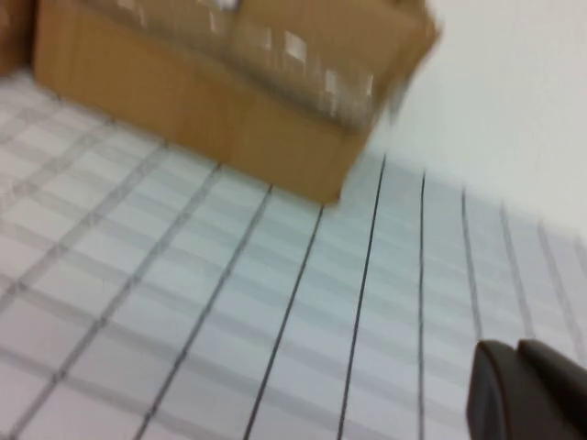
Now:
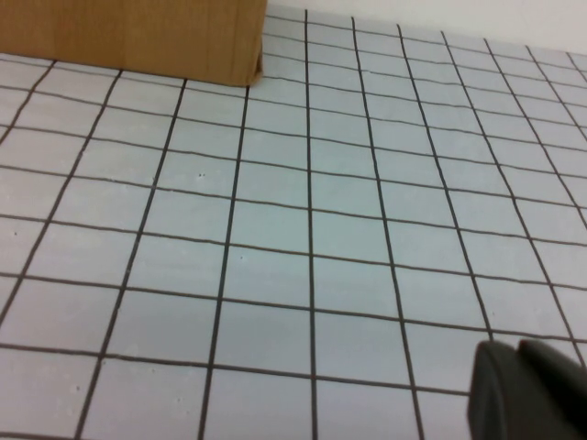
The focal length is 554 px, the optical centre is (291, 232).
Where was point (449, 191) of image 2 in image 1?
hidden
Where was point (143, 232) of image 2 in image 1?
[210, 312]
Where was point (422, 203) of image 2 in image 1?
[456, 356]
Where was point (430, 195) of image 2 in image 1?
[465, 351]
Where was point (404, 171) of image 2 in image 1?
[445, 321]
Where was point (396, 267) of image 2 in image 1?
[423, 410]
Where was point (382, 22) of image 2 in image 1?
[449, 178]
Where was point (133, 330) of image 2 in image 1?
[184, 401]
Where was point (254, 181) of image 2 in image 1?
[312, 292]
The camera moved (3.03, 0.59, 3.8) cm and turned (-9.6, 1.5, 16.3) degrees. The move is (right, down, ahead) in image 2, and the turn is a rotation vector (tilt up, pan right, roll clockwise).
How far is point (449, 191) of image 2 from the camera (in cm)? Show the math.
Same point in image 1: hidden, so can't triangulate
Depth: about 38.2 cm
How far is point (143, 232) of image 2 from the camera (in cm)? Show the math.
Same point in image 1: (210, 312)
Lens distortion: small
With the camera's turn undone = (210, 312) rotated by (9.6, -1.5, -16.3) degrees = (209, 241)
Disparity in x = 209 - 143 = 66 px
Pixels from centre = 209 - 291 = -82 px
Depth = (focal length * move right - pixels from centre * move ahead) / disparity = (554 * 3.03 - (-82) * 3.8) / 66 = (1678.62 - (-311.6)) / 66 = 1990.22 / 66 = 30.2 cm
